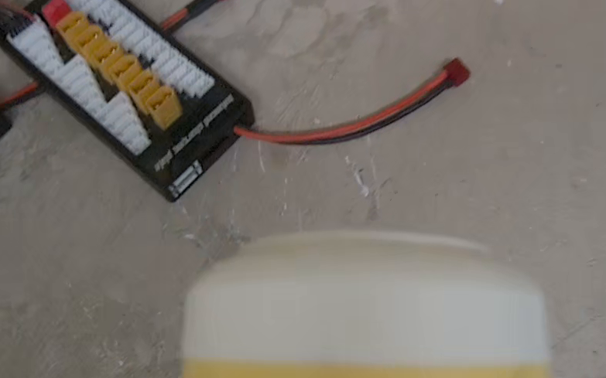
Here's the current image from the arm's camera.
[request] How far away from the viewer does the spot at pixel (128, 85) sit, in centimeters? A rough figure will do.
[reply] ~30 centimeters
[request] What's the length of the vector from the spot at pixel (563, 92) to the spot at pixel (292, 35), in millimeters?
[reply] ~168 millimeters
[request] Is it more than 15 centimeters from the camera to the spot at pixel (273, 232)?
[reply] yes
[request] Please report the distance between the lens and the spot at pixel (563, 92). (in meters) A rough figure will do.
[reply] ~0.30 meters
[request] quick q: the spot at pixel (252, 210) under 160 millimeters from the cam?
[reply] no
